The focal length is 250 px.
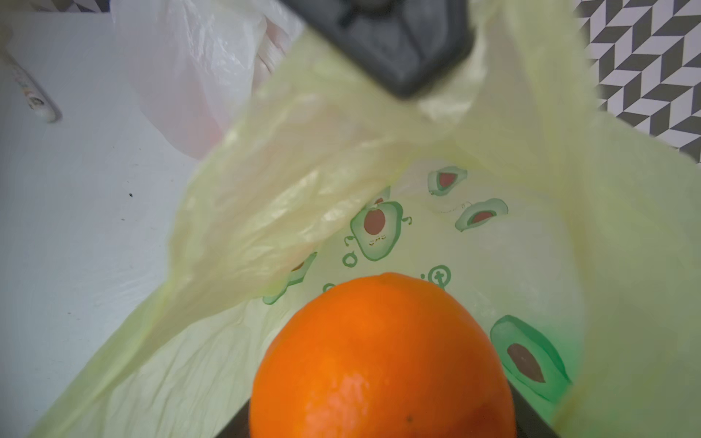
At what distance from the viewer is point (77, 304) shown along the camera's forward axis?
0.753ft

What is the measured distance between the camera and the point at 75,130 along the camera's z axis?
0.289 meters

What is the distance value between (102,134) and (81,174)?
0.177 ft

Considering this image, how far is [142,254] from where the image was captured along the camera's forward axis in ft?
0.849

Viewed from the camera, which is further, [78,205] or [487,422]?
[78,205]

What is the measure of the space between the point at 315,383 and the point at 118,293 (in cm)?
29.9

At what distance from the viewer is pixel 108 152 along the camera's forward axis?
290mm

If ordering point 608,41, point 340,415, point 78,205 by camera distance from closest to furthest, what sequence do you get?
point 340,415, point 78,205, point 608,41

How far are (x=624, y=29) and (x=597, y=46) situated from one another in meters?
0.025

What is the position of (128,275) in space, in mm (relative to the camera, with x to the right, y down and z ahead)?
(-240, 46, 248)

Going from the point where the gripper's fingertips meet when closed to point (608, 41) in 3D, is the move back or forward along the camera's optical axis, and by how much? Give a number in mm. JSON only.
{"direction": "forward", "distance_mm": 222}

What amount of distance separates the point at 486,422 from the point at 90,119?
46.5cm

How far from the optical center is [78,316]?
226mm

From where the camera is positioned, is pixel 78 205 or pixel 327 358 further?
pixel 78 205

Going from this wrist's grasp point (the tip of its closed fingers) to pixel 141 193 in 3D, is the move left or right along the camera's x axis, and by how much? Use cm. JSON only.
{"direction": "left", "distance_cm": 25.8}

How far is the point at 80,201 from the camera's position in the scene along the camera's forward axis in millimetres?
263

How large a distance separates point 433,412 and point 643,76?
0.452 meters

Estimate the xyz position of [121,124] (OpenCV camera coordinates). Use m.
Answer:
(-0.305, -0.120, 0.306)

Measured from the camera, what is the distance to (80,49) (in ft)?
1.092

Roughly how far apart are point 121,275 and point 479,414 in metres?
0.333

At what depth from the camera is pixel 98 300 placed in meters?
0.235

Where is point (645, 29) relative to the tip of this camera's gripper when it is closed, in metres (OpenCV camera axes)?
(0.328, -0.269, 0.193)

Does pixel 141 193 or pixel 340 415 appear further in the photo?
pixel 141 193

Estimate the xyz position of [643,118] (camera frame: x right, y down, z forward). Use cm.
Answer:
(34.1, -12.6, 30.1)

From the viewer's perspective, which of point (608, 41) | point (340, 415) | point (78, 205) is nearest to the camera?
point (340, 415)

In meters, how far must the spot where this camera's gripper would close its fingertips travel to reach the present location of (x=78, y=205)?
0.355

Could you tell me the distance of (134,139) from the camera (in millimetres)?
303
